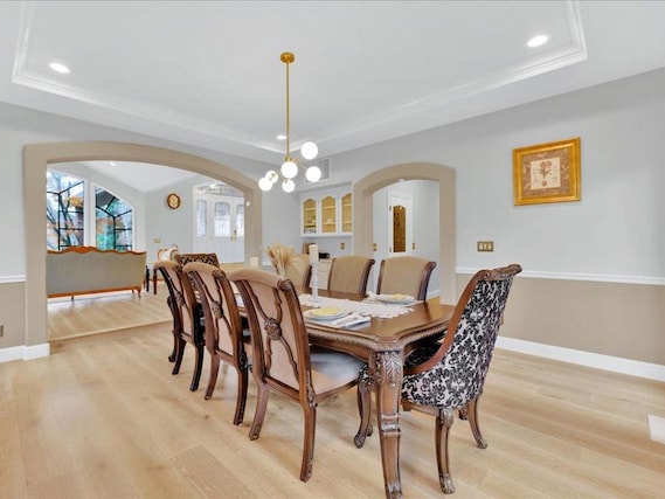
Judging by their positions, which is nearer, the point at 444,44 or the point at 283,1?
the point at 283,1

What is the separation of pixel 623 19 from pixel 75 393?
4538 mm

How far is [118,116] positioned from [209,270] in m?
2.55

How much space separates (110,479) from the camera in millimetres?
1575

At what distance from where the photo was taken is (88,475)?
160 cm

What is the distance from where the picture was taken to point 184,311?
277 cm

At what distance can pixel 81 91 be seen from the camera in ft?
10.0

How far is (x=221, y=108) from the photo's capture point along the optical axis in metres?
3.59

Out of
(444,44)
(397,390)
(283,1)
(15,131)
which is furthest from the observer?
(15,131)

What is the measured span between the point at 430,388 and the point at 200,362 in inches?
73.0

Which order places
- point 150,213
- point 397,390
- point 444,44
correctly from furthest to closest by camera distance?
point 150,213 > point 444,44 > point 397,390

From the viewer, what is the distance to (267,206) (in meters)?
5.52

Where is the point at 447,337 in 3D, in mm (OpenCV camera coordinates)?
(489, 377, 1484)

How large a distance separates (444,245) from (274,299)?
293cm

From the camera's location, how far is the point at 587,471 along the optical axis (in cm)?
171

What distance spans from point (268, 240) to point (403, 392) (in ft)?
13.9

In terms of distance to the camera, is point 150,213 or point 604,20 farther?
point 150,213

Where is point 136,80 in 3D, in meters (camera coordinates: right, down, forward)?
(-1.74, -1.50, 2.94)

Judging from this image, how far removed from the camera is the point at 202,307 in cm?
251

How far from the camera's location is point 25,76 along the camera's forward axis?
8.98 feet

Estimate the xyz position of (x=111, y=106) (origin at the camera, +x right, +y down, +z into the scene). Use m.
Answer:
(-2.19, -1.41, 3.26)

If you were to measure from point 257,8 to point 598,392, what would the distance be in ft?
11.7
